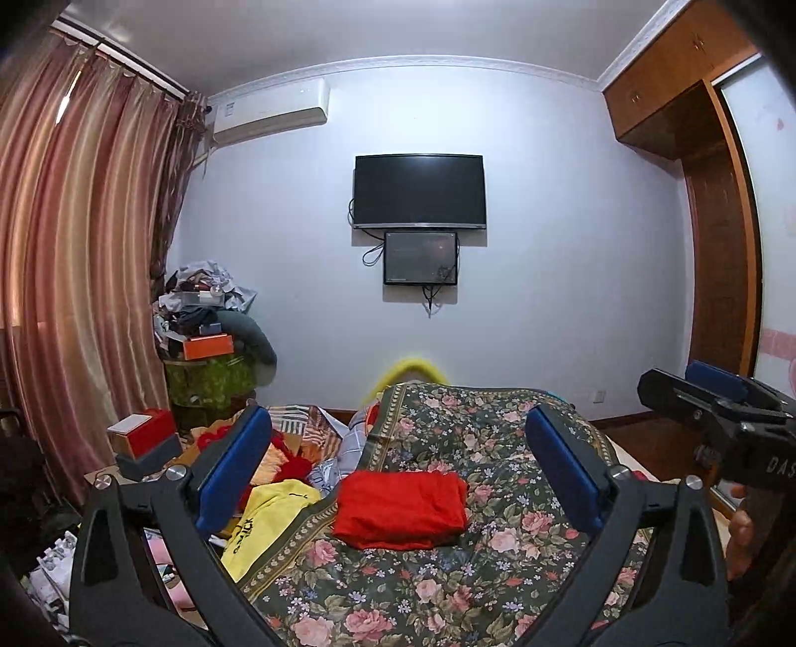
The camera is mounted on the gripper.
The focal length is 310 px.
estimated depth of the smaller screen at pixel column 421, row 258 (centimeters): 157
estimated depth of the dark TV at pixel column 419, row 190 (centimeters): 153
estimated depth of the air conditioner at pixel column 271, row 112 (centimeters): 145
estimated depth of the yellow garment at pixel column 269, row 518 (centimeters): 44
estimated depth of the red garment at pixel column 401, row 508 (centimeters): 50
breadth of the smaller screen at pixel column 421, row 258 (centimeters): 38
